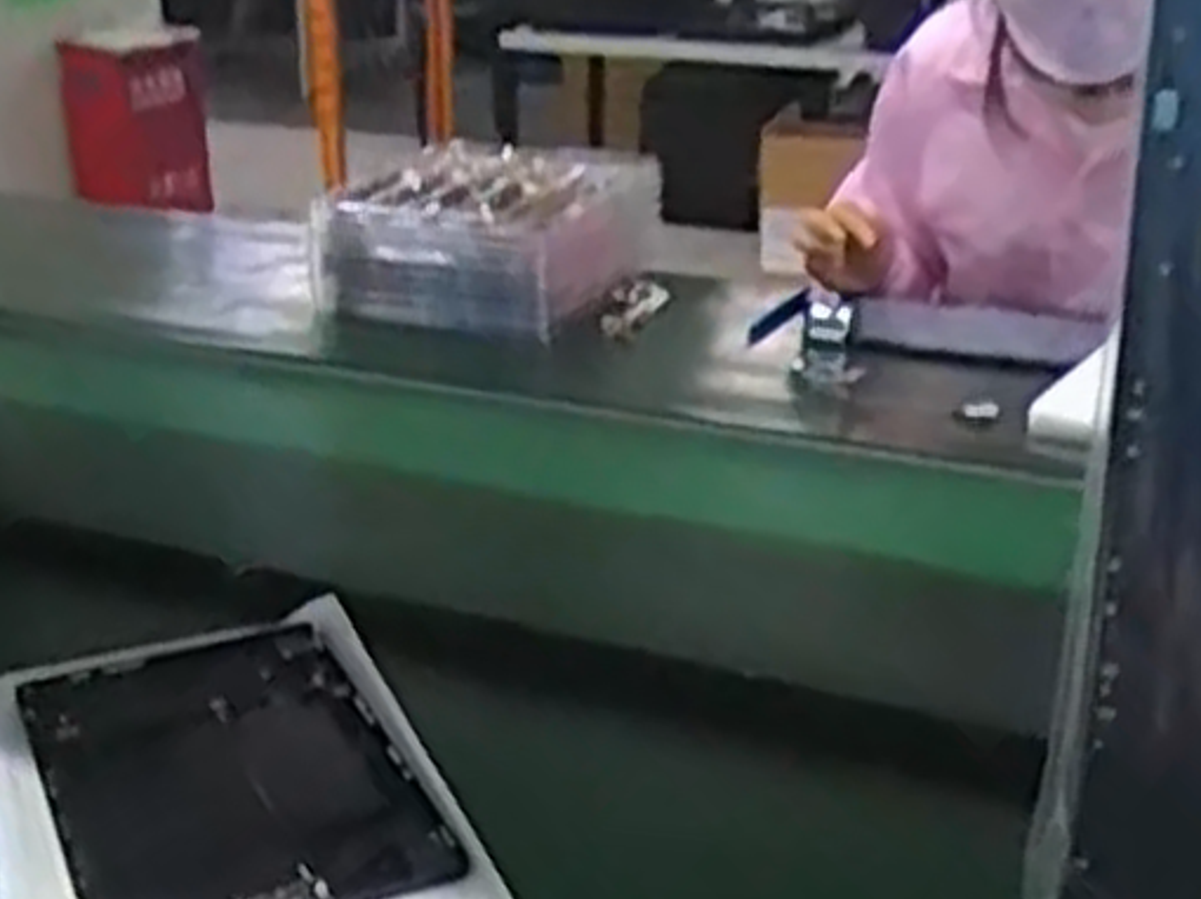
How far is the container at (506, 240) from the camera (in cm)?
139.0
